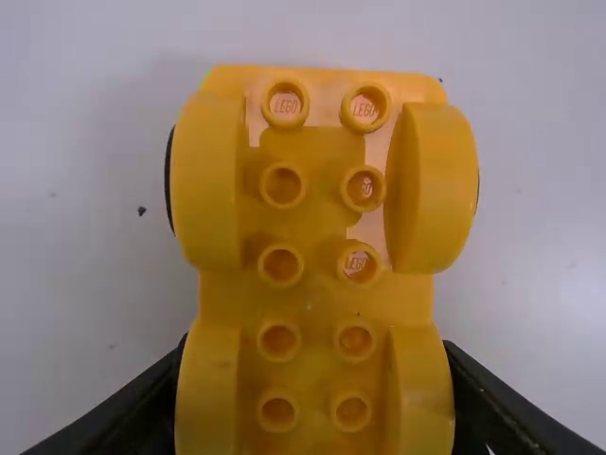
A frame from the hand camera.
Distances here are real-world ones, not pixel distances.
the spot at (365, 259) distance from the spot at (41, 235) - 8 cm
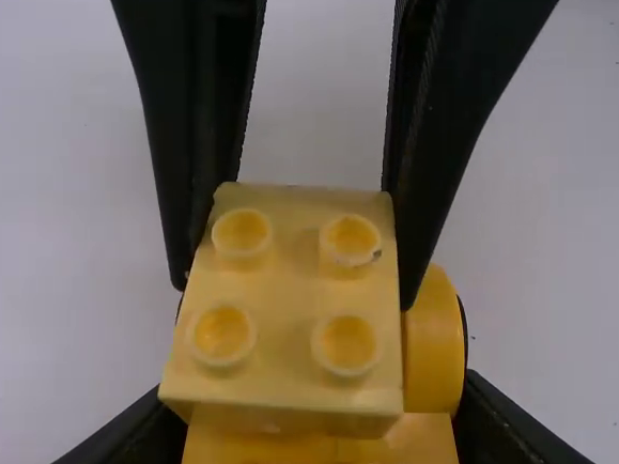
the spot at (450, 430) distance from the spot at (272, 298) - 4 cm
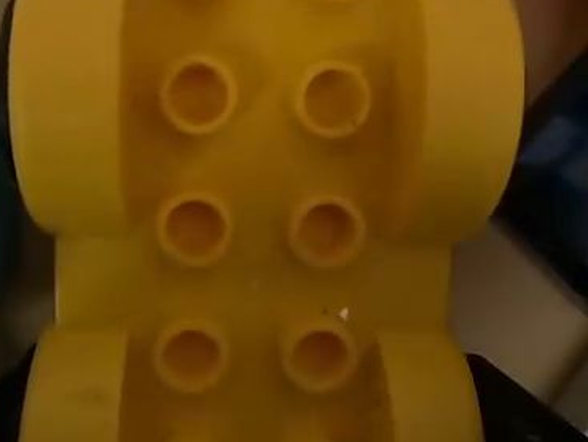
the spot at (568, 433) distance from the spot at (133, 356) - 5 cm
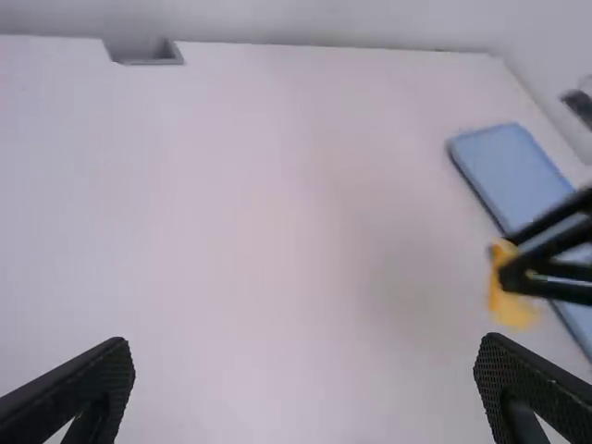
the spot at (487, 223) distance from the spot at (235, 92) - 37 cm
